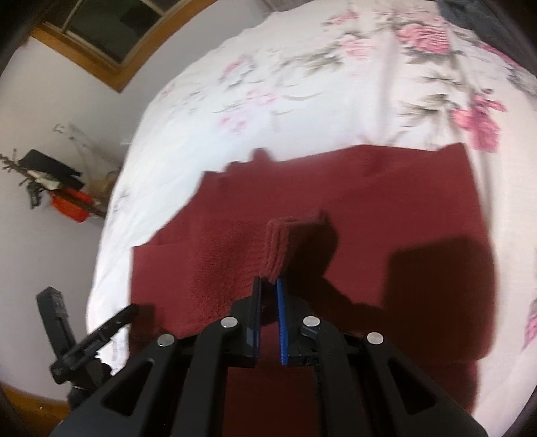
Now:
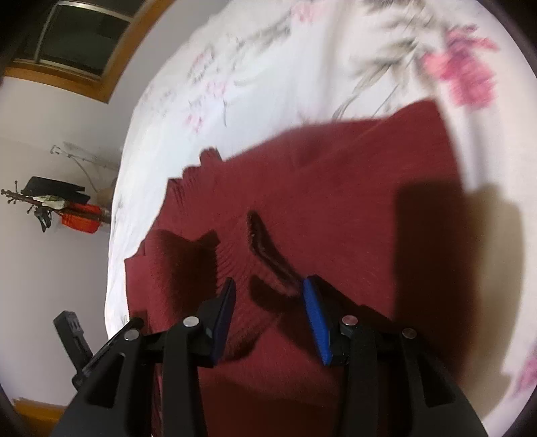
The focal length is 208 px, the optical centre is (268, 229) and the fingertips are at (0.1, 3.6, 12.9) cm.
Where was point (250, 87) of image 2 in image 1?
[303, 103]
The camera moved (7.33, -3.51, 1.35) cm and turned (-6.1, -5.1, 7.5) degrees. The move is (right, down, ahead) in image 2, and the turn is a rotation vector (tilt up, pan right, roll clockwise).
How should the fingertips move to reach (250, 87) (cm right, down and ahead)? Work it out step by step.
Match in image 1: (303, 103)
Lens distortion: too large to triangulate
Depth ~ 23.7 cm
Right of the camera ~ -2.5 cm
Down from the camera ~ -19.5 cm
Offset = (right, down, depth) - fingertips = (-2.5, -19.5, 23.7) - (0.1, 3.6, 12.9) = (-2.6, -23.1, 10.8) cm
Between the fingers? no
